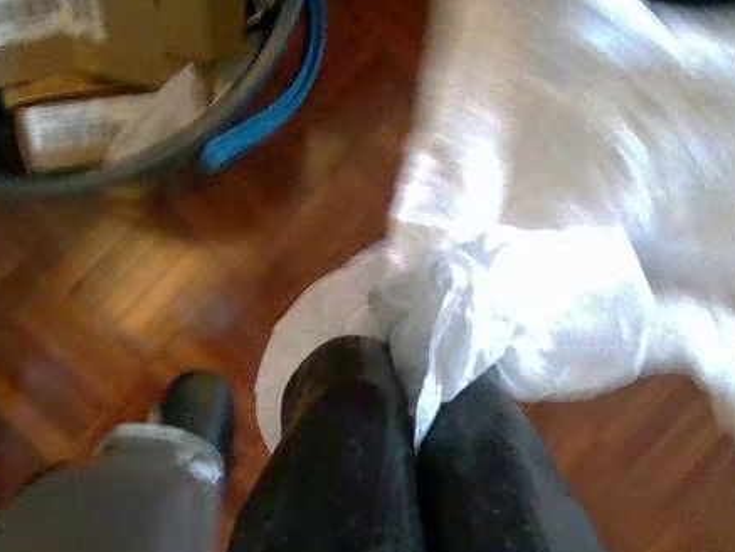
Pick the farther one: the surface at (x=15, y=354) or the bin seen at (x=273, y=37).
The surface at (x=15, y=354)
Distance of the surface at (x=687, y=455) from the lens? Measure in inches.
Approx. 27.2 inches
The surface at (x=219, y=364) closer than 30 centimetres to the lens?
No
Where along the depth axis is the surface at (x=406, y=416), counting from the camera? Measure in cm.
Approx. 6.5 centimetres
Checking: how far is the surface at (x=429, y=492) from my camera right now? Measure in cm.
Approx. 6.1 centimetres
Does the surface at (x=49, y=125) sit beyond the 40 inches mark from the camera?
No
